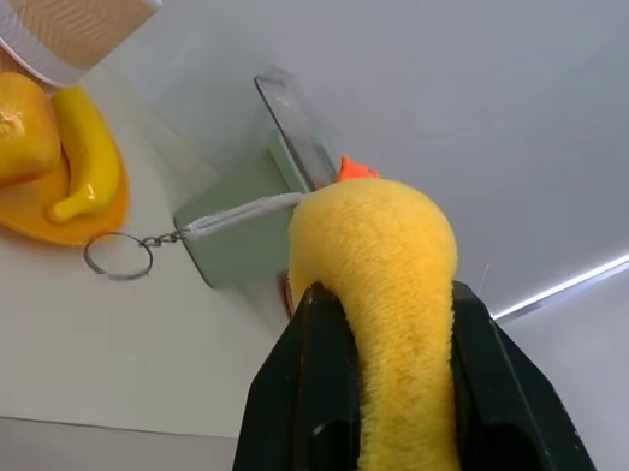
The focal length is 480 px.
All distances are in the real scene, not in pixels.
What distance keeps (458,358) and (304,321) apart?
0.082ft

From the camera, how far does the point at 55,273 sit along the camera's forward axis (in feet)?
1.044

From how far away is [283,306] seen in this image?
0.684m

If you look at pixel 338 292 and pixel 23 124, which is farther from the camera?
pixel 23 124

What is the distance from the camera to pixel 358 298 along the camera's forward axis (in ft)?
0.242

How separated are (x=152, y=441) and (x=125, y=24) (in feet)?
0.892

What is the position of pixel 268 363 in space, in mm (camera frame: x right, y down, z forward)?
(-7, 19, 70)

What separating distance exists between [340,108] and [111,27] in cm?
41.2

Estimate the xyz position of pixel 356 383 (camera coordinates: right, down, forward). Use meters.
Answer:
(0.006, 0.020, 0.064)

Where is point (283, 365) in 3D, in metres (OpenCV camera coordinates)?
(-0.005, 0.019, 0.068)

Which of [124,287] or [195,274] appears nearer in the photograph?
[124,287]

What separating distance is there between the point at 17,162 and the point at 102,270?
0.116m

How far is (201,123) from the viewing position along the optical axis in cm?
62.5

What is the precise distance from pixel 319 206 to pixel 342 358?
35 millimetres

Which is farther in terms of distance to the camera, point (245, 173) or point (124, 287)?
point (245, 173)

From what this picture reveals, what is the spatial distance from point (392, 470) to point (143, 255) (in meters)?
0.394

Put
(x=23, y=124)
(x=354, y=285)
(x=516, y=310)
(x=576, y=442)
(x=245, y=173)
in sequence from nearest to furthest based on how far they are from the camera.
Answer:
(x=576, y=442), (x=354, y=285), (x=23, y=124), (x=245, y=173), (x=516, y=310)

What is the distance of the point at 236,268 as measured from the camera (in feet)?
1.607

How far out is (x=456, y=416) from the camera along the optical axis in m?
0.062

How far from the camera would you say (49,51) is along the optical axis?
28.7 cm

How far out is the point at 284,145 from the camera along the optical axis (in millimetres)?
465

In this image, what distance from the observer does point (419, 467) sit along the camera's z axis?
2.30 inches

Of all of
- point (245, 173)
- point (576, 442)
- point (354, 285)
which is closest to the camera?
point (576, 442)
